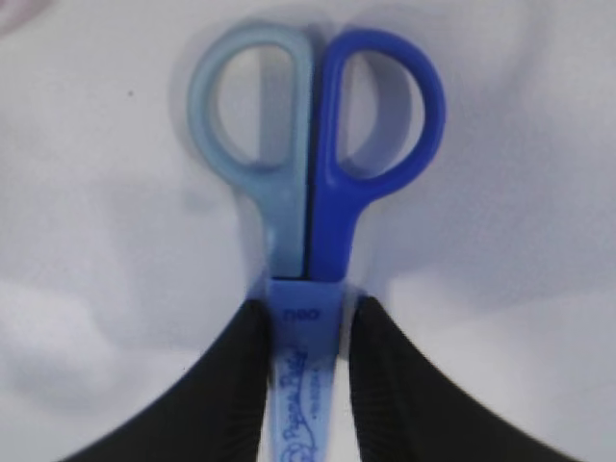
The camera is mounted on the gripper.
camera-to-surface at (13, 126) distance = 102 millimetres.
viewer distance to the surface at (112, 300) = 117 millimetres.
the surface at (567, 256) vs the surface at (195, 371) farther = The surface at (567, 256).
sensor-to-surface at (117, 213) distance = 110 millimetres.
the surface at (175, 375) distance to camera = 126 millimetres.
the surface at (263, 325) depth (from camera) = 107 millimetres.
